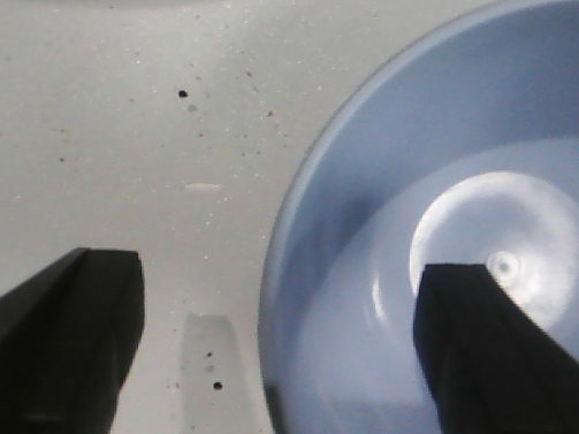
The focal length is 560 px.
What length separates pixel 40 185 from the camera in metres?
0.173

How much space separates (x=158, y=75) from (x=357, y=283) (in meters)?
0.087

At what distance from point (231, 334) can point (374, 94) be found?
94 mm

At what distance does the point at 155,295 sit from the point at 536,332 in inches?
4.62

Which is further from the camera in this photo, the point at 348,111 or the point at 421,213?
the point at 421,213

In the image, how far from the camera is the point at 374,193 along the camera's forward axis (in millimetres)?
158

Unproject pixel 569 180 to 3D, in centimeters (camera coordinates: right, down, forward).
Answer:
(8.2, -1.1, 16.7)

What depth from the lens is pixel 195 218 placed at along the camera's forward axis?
0.174 metres

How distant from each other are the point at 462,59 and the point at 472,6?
0.049 m

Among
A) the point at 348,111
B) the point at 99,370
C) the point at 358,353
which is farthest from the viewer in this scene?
the point at 358,353

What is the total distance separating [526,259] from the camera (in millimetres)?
172

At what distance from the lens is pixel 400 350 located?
0.167m

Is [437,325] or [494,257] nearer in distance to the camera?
[437,325]

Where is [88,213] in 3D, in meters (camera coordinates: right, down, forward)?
(-0.062, -0.001, 0.174)

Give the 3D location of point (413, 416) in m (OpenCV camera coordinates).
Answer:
(0.033, 0.053, 0.157)

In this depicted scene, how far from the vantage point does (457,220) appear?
0.170 m

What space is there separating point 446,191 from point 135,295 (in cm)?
10.0

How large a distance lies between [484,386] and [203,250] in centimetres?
10.9

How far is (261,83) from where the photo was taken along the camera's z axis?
16.8 cm

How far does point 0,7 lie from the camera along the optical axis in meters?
0.167

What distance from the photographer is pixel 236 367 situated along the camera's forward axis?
0.588 feet

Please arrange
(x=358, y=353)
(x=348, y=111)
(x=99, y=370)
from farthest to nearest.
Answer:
(x=358, y=353)
(x=348, y=111)
(x=99, y=370)

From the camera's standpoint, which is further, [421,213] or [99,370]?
[421,213]
